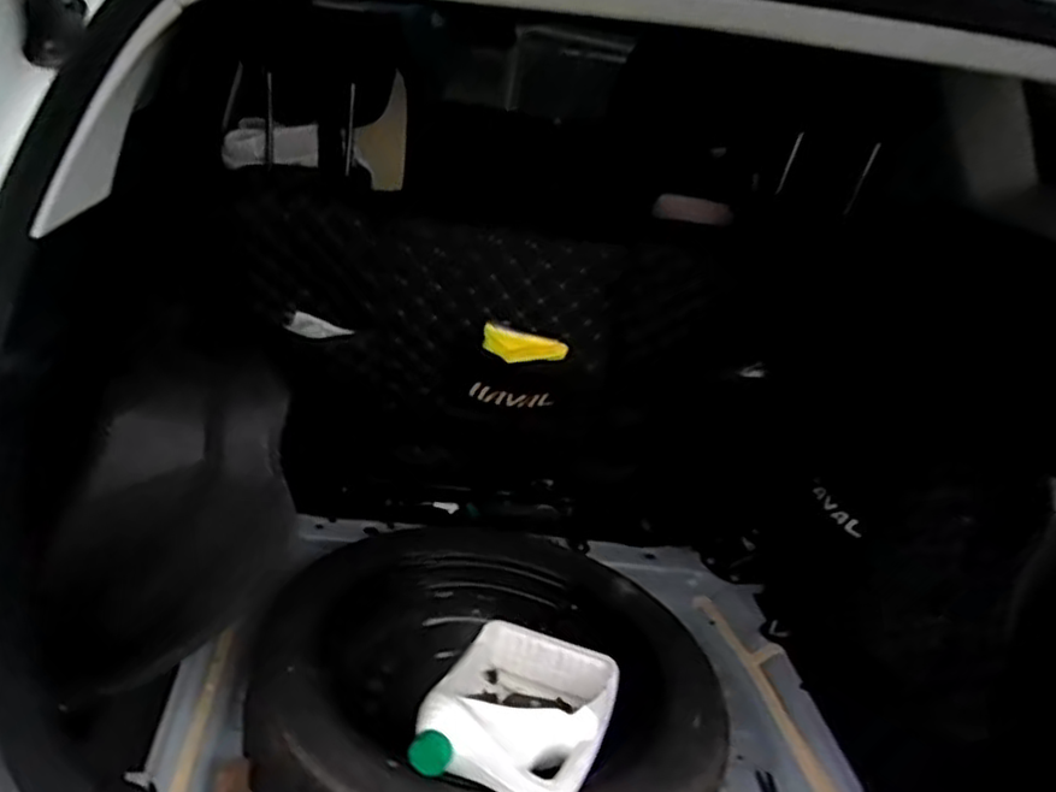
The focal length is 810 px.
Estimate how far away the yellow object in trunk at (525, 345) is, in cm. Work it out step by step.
Edges: (482, 333), (567, 355)
True span ≈ 13.2 cm
Span in pixels = √((567 - 482)² + (355 - 333)²) = 88 px
Depth = focal length × true span / span in pixels = 810 × 13.2 / 88 = 121.5 cm
